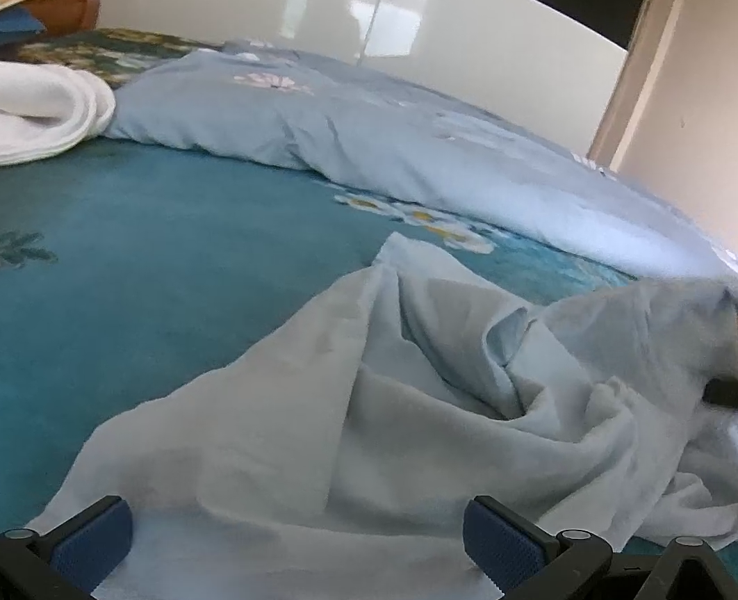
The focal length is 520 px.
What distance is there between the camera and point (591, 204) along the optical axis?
2.098 feet

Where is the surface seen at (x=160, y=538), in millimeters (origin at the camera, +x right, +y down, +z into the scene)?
(-53, 61, 116)

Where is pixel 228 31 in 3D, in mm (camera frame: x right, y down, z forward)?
(-471, -1008, 1687)

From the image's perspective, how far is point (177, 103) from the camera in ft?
1.61

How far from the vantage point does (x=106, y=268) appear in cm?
27.0

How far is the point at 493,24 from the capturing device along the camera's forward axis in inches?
71.28

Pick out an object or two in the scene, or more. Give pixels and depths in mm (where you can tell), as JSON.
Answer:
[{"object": "teal patterned bed cover", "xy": [42, 340], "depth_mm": 200}, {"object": "light blue quilt", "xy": [376, 124], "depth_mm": 557}, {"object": "crumpled garment", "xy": [411, 437]}]

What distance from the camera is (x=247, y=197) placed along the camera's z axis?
17.03 inches

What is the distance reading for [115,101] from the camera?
1.549 feet

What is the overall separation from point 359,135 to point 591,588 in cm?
51.6

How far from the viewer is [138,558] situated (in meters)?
0.11

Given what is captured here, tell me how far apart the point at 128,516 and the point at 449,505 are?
0.312 feet

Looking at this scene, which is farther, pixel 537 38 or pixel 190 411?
pixel 537 38

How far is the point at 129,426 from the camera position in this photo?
5.80 inches

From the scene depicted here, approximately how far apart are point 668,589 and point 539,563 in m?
0.03

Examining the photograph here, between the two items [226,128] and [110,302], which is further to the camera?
[226,128]

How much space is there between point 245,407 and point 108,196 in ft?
0.93

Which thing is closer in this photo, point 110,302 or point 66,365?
point 66,365
